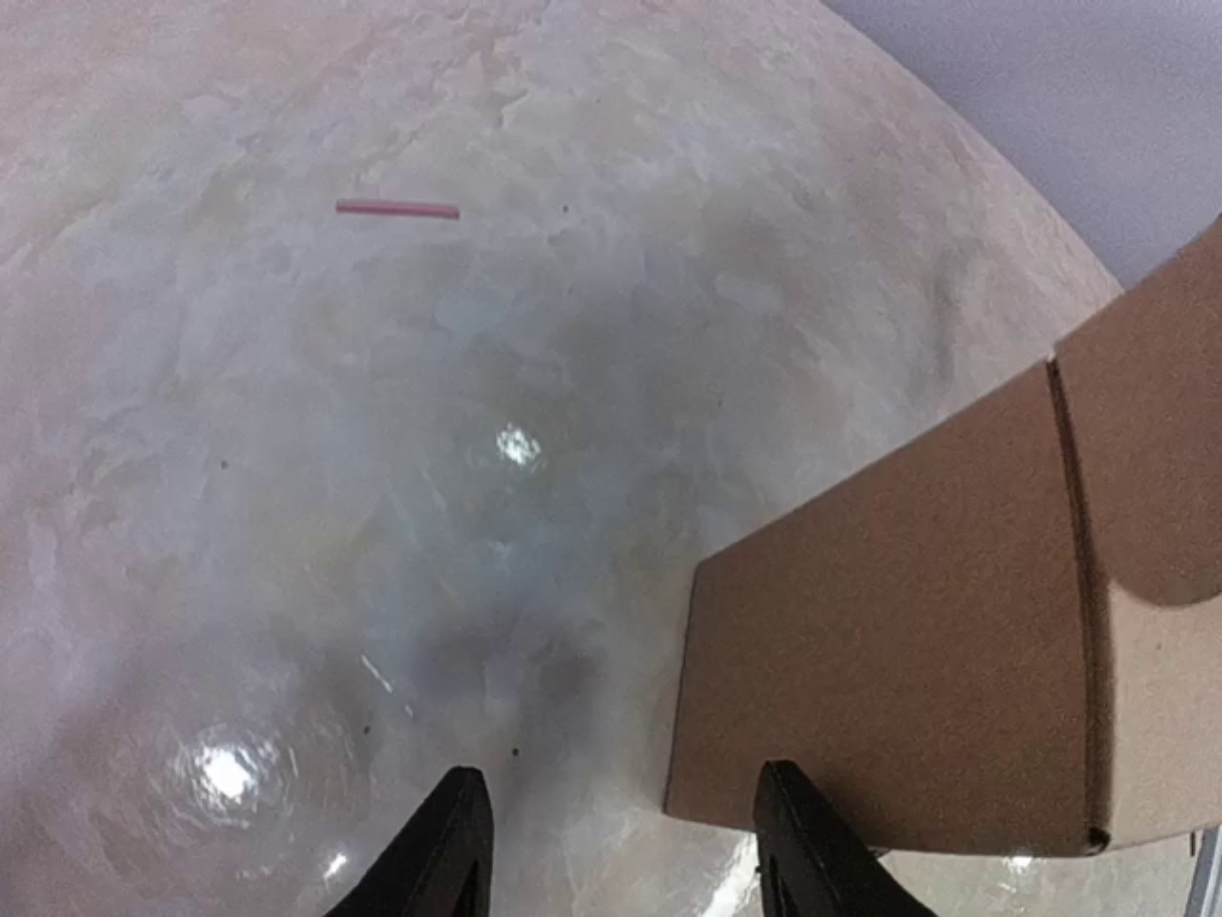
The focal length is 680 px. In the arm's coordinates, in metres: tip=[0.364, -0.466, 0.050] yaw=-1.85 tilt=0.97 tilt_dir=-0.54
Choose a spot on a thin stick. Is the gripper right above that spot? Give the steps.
Thin stick: at (379, 209)
Spot straight below the gripper: (552, 789)
Error right in the image ≈ -0.055 m
Error up in the image ≈ 0.143 m
Image right, in the arm's axes = (cos(yaw), sin(yaw)) = (cos(-1.85), sin(-1.85)) = (-0.276, -0.961)
Image up, in the arm's axes = (-sin(yaw), cos(yaw)) = (0.961, -0.276)
Move = error right · image right + error up · image up = -0.055 · (-0.276, -0.961) + 0.143 · (0.961, -0.276) = (0.153, 0.013) m
New position = tip + move = (0.364, -0.466) + (0.153, 0.013) = (0.517, -0.453) m
Distance to move = √(0.153² + 0.013²) = 0.154 m
Lined up (within 0.02 m)? 0.154 ≥ 0.02, so no
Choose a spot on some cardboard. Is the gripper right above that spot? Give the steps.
Cardboard: at (974, 635)
Spot straight below the gripper: (552, 789)
Error right in the image ≈ 0.030 m
Error up in the image ≈ 0.016 m
Image right, in the arm's axes = (cos(yaw), sin(yaw)) = (cos(-1.85), sin(-1.85)) = (-0.276, -0.961)
Image up, in the arm's axes = (-sin(yaw), cos(yaw)) = (0.961, -0.276)
Move = error right · image right + error up · image up = 0.030 · (-0.276, -0.961) + 0.016 · (0.961, -0.276) = (0.007, -0.033) m
New position = tip + move = (0.364, -0.466) + (0.007, -0.033) = (0.371, -0.499) m
Distance to move = √(0.007² + (-0.033)²) = 0.034 m
Lined up (within 0.02 m)? 0.034 ≥ 0.02, so no
